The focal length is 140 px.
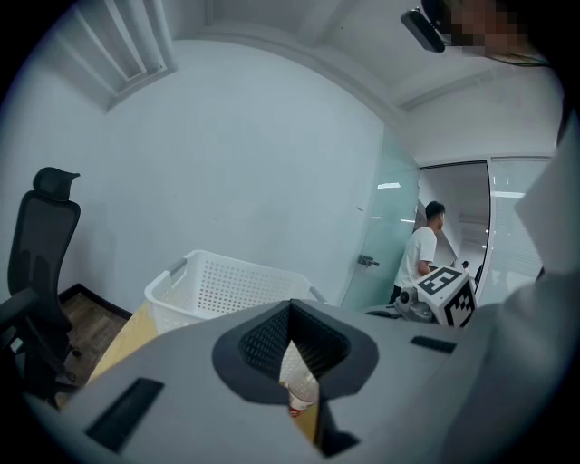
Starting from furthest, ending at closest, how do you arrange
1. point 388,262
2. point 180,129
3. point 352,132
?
1. point 388,262
2. point 352,132
3. point 180,129

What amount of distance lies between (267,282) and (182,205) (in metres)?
0.693

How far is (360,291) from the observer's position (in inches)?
45.25

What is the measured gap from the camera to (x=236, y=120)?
705mm

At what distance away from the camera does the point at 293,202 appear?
910 millimetres

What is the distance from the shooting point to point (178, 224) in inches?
26.92

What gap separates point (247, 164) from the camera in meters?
0.778

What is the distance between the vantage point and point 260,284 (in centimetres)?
43.1

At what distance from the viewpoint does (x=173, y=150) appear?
23.87 inches

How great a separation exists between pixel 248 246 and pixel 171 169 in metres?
0.683

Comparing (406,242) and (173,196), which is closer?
(173,196)

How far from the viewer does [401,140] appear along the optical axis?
127.0 centimetres

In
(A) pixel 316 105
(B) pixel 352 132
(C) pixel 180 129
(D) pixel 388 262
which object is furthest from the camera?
(D) pixel 388 262

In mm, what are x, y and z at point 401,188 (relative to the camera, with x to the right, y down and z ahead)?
(1209, -468, 1205)

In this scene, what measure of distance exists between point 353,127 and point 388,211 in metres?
0.862

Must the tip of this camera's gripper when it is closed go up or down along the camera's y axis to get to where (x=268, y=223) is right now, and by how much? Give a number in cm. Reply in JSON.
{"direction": "up", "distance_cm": 10.9}

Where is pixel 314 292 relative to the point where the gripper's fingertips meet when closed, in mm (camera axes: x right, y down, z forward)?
(58, 116, 251)

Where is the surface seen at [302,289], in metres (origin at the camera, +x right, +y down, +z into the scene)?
(0.037, 0.183, 0.414)

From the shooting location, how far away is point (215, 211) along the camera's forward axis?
0.750 m

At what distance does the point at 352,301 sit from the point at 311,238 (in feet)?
2.450

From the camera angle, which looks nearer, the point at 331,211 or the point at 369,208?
the point at 331,211

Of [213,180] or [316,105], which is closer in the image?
[213,180]

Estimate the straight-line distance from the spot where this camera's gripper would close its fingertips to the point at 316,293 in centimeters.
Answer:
27.7

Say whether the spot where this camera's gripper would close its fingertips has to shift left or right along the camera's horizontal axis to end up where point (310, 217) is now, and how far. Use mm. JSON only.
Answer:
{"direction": "right", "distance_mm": 135}

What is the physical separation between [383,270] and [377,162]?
110.1 centimetres

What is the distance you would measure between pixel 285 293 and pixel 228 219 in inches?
22.21

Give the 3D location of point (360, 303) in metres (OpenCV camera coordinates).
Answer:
(0.690, 0.706, 1.178)
